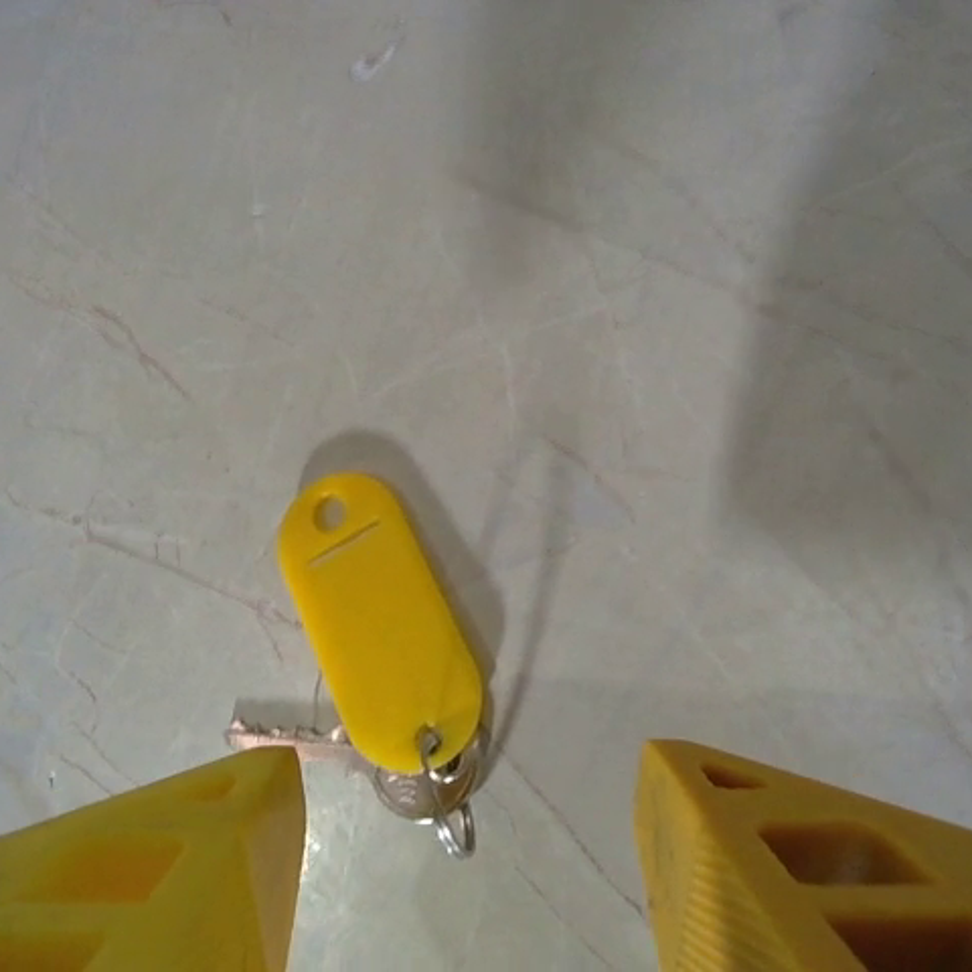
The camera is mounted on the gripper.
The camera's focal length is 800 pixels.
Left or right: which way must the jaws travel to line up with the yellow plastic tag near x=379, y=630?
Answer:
left
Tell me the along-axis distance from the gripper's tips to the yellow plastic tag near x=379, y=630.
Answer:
30 millimeters
